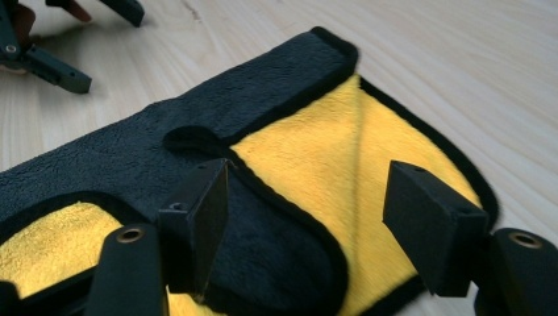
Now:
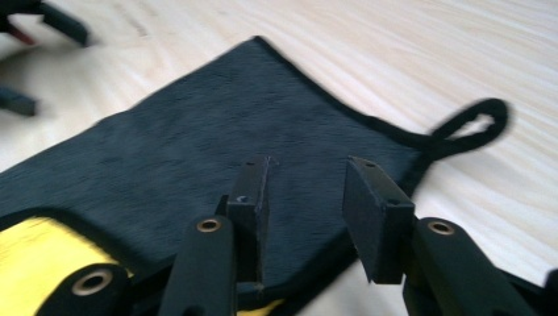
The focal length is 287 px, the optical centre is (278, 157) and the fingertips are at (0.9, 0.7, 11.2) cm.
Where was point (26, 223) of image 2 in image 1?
[74, 207]
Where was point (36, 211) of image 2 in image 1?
[86, 194]
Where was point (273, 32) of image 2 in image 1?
[333, 25]
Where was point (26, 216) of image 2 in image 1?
[76, 199]
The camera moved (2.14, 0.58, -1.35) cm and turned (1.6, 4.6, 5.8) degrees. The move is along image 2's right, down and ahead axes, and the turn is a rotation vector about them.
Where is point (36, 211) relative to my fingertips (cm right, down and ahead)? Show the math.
Match in image 1: (86, 194)
Lens distortion: small
Without the rotation = (86, 194) rotated by (-1.6, -4.6, -5.8) degrees = (55, 226)
Disparity in x = 55 − 36 = 19 px
Pixels from centre = 55 − 278 = -223 px
Depth = (focal length × move right − pixels from centre × move ahead) / disparity = (287 × 2.14 − (-223) × (-1.35)) / 19 = (614.18 − 301.05) / 19 = 313.13 / 19 = 16.5 cm
Right of the camera ≈ -14.1 cm
Down from the camera ≈ 3.1 cm
Offset = (right, down, depth) − fingertips = (-14.1, 3.1, 16.5) − (0.9, 0.7, 11.2) = (-15.0, 2.4, 5.3) cm
Would closing now pinch that exact spot? no
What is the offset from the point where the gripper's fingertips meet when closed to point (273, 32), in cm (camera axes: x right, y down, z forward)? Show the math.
Match in image 1: (333, 25)
Lens distortion: small
Without the rotation = (333, 25) rotated by (-1.6, -4.6, -5.8) degrees = (296, 32)
Disparity in x = 296 − 273 = 23 px
Pixels from centre = 296 − 278 = 18 px
Depth = (focal length × move right − pixels from centre × move ahead) / disparity = (287 × 2.14 − 18 × (-1.35)) / 23 = (614.18 − (-24.3)) / 23 = 638.48 / 23 = 27.8 cm
Right of the camera = (x − centre x) × depth / focal length = (273 − 278) × 27.8 / 287 = -0.5 cm
Down from the camera = (y − centre y) × depth / focal length = (32 − 157) × 27.8 / 287 = -12.1 cm
Offset = (right, down, depth) − fingertips = (-0.5, -12.1, 27.8) − (0.9, 0.7, 11.2) = (-1.4, -12.8, 16.6) cm
Would closing now pinch that exact spot? no
